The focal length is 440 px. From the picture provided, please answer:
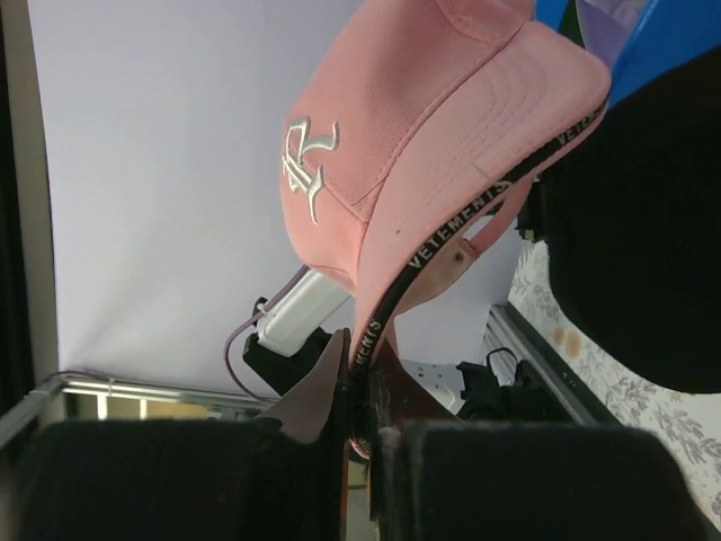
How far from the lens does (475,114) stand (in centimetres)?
11.2

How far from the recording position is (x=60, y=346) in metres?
0.97

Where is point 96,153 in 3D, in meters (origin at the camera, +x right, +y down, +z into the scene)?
(-0.518, -0.235, 0.843)

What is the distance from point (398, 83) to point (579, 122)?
5.4cm

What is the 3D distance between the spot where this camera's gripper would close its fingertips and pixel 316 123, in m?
0.07

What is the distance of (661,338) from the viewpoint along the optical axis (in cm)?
19.1

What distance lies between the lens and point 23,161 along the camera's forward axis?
7.289ft

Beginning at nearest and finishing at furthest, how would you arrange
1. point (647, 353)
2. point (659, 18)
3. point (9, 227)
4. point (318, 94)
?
point (318, 94), point (647, 353), point (659, 18), point (9, 227)

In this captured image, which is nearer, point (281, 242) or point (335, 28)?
point (335, 28)

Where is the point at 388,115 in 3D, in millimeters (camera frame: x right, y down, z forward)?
(7, -47, 129)

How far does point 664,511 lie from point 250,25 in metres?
0.90

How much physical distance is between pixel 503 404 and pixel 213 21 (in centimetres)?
79.7

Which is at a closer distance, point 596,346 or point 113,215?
point 596,346

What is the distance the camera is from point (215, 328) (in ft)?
3.18

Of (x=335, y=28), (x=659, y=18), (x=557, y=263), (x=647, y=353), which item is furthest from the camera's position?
(x=335, y=28)

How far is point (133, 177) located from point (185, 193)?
0.337 ft

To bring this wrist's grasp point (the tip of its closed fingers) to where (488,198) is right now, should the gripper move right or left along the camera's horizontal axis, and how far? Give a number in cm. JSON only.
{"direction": "right", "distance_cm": 3.0}

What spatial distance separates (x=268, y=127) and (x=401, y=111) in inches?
30.16

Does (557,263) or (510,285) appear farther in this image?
(510,285)

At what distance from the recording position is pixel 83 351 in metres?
0.98

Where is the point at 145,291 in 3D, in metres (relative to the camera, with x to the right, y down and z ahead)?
(-0.467, 0.034, 0.938)

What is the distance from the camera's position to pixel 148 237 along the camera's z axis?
89.9 centimetres

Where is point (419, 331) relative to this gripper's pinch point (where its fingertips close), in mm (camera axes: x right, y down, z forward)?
(123, 106, 829)

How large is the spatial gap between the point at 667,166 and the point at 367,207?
0.466ft

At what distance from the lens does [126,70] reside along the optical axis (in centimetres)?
79.2

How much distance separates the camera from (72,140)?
0.83 m

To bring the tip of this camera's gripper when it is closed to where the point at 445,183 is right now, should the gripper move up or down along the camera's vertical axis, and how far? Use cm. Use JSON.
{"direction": "up", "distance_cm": 4.2}
